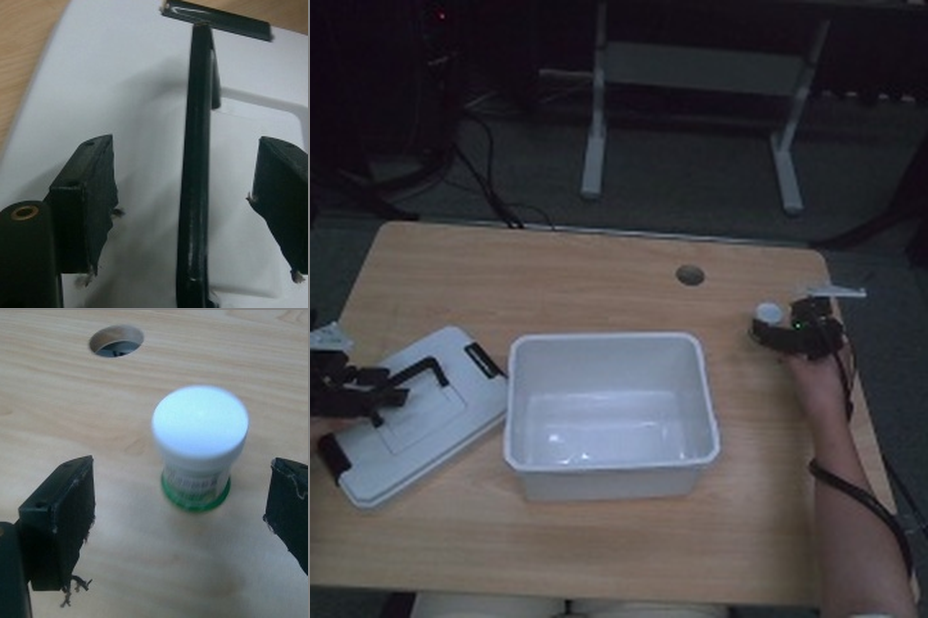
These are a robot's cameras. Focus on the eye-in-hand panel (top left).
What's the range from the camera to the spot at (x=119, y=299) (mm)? That's 103 millimeters.
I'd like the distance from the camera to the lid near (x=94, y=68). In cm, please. Close to 14.2 centimeters.
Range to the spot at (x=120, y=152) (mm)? The depth is 127 millimeters.
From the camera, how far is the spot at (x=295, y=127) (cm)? The depth is 15.5 centimeters.
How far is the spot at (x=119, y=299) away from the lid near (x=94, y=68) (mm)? Roughly 100 millimeters in a straight line.
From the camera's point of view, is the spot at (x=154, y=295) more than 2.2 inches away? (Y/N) Y
